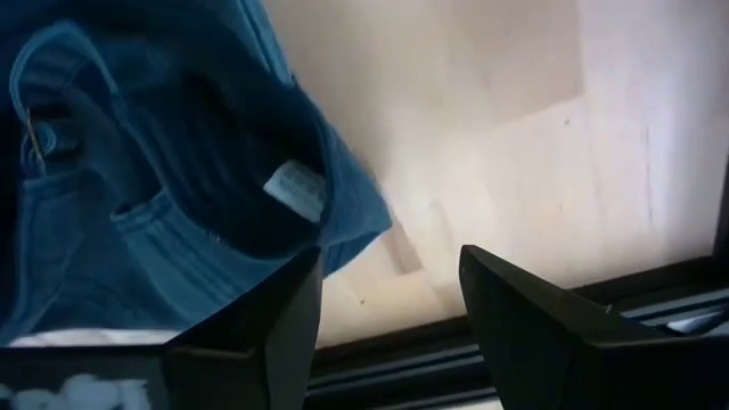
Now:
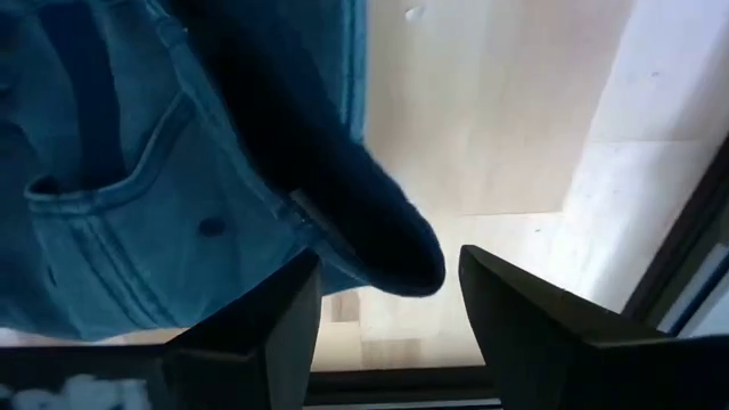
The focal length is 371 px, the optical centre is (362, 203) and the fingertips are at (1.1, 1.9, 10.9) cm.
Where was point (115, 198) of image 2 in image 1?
[166, 200]
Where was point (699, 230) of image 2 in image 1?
out of view
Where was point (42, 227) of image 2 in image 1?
[129, 240]
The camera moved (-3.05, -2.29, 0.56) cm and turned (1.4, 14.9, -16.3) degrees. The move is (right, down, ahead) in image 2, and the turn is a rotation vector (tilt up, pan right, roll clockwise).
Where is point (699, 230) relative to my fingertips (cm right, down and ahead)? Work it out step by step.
Same point in image 1: out of view, so can't triangulate
Depth by eye ≈ 15.8 cm
Right of the camera ≈ 14.6 cm
Down from the camera ≈ 1.2 cm
From the fingertips = (right, down, depth) - fingertips = (14.6, 1.2, 15.8) - (1.1, 1.9, 10.9) = (13.5, -0.7, 4.9) cm
Would the fingertips close on that exact spot? no
